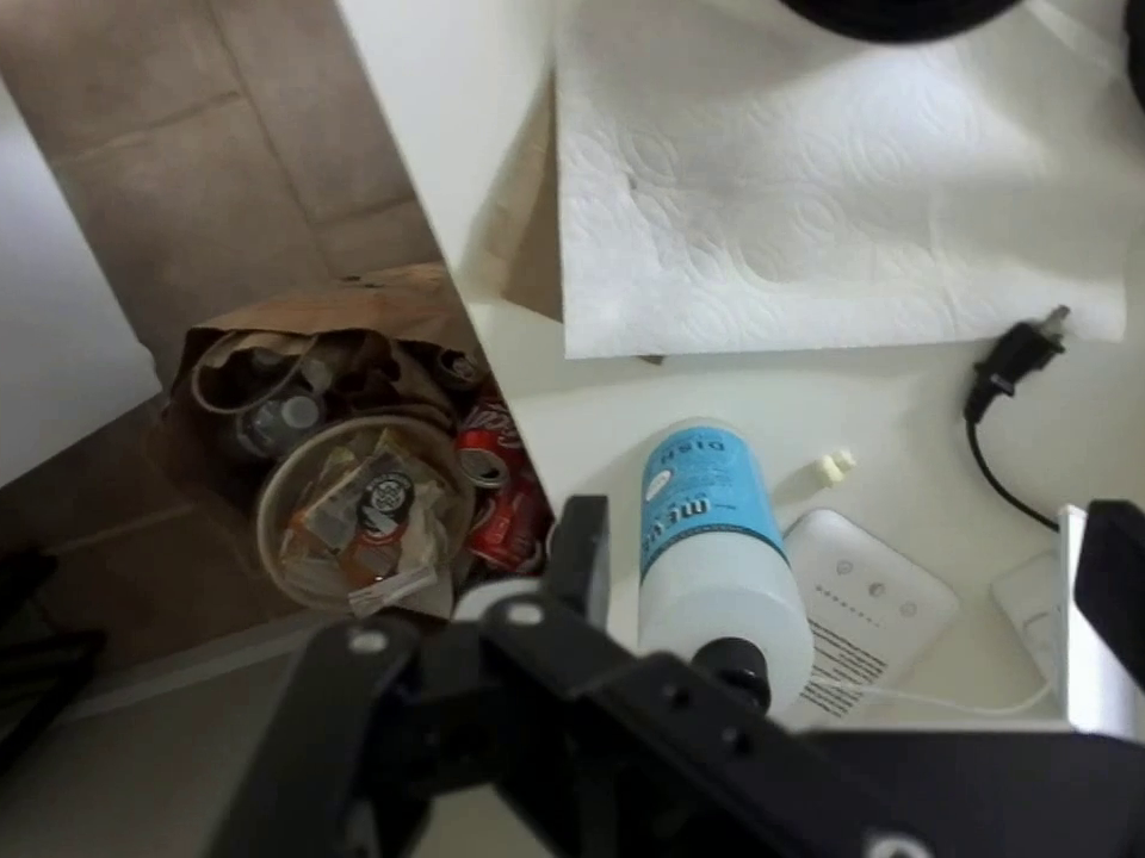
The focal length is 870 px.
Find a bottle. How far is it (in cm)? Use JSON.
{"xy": [719, 600], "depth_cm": 29.9}
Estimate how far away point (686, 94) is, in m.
0.398
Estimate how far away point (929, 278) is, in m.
0.430
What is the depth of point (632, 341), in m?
0.426
